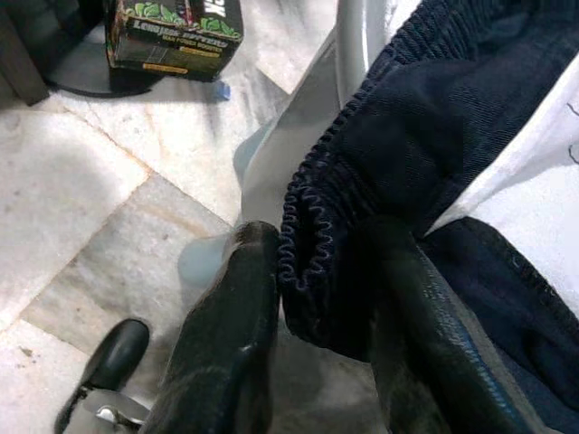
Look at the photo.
more remote of the surface at (x=476, y=243) and the surface at (x=261, y=325) = the surface at (x=476, y=243)
depth at the surface at (x=405, y=212) = 3.9 inches
the surface at (x=503, y=333)/the surface at (x=53, y=242) closer to camera = the surface at (x=503, y=333)
